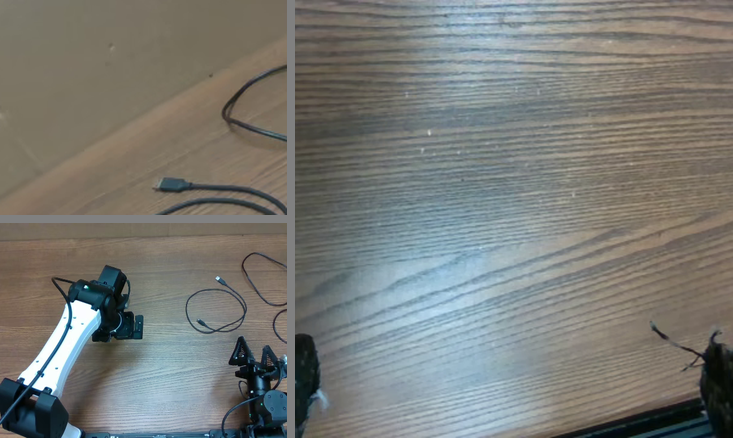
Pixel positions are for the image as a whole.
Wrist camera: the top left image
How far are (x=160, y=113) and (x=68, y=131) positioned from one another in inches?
5.61

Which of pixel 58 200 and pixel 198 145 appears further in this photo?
pixel 58 200

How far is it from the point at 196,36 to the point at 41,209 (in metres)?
0.321

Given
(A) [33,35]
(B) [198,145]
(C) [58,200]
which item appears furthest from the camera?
(A) [33,35]

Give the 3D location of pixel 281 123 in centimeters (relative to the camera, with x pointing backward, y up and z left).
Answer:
(-43.5, -1.7, -13.9)

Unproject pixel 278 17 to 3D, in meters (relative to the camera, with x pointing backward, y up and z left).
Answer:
(-0.611, 0.126, -0.189)

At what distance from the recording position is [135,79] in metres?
0.617

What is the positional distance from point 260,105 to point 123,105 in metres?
0.216

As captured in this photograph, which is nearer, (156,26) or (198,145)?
(198,145)

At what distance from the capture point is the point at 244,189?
0.375 metres

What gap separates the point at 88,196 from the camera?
1.679 ft

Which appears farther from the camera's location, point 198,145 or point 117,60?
point 117,60

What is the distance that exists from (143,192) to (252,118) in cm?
14.5

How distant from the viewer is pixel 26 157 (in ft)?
2.088

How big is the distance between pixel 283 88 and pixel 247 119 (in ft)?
0.191

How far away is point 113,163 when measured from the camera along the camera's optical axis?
0.550 meters

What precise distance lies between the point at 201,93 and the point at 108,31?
155 millimetres

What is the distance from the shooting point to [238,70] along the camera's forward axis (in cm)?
59.4

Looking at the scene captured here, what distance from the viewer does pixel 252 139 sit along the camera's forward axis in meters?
0.438

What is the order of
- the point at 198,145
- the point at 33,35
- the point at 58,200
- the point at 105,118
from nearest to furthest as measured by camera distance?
the point at 198,145, the point at 58,200, the point at 33,35, the point at 105,118

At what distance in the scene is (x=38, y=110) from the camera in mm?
615

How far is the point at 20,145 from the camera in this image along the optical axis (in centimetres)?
62.9

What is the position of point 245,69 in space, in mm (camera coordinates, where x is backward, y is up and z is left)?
(-583, 51, -138)
